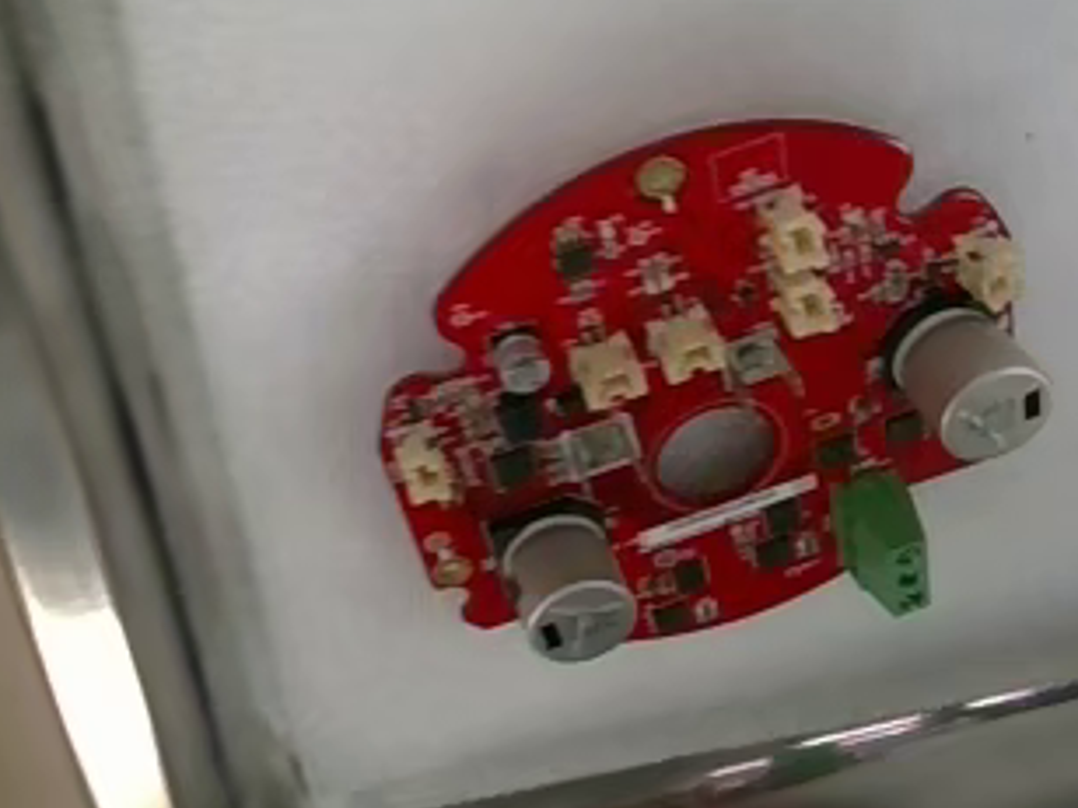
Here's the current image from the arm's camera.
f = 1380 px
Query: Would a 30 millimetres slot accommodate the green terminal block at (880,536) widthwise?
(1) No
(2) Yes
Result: (2)
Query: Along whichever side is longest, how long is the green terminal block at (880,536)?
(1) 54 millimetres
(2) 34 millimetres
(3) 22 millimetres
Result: (3)
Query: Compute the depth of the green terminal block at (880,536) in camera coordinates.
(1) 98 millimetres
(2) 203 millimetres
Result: (2)
